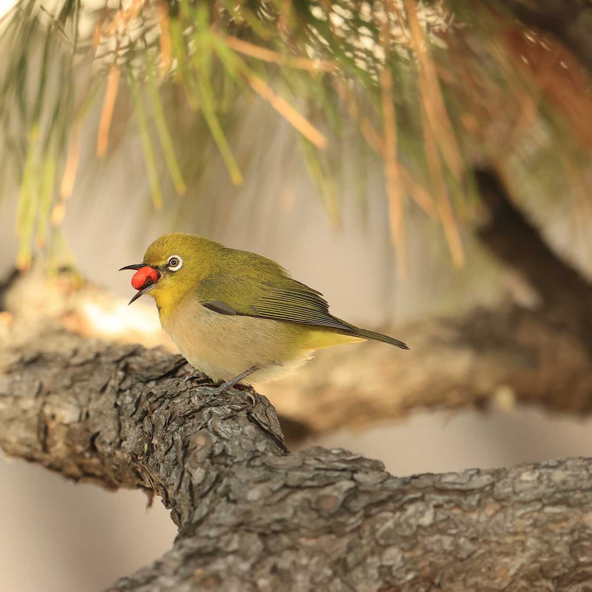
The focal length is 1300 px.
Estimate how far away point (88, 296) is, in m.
0.523
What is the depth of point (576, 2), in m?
0.461
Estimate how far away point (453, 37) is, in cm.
49.6
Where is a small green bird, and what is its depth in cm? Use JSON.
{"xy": [237, 310], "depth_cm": 44.1}
